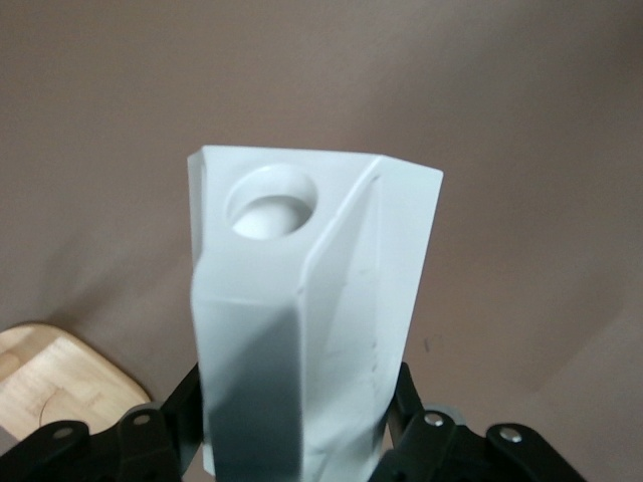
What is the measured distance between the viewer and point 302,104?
0.439m

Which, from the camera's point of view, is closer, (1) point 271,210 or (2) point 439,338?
(1) point 271,210

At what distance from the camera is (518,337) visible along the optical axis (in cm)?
52.6

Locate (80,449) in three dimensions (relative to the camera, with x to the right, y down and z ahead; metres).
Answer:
(-0.064, 0.054, 0.101)

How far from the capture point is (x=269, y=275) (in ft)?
0.280

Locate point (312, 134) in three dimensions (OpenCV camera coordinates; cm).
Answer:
(-1.3, -12.8, 44.6)

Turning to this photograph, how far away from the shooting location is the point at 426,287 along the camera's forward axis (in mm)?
496

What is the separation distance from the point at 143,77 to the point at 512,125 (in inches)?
16.91

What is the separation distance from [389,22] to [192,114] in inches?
9.56

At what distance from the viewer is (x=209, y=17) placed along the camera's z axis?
410mm

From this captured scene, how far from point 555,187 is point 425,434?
48.8 cm

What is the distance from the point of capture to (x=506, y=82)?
18.22 inches

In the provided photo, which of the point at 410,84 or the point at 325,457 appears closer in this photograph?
the point at 325,457

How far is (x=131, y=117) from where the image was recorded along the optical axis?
0.418 m

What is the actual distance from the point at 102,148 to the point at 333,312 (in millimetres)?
415

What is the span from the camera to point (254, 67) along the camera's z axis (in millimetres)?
425

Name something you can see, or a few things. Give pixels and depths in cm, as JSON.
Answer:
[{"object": "cup", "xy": [301, 301], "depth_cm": 8.5}]

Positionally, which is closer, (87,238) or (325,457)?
(325,457)
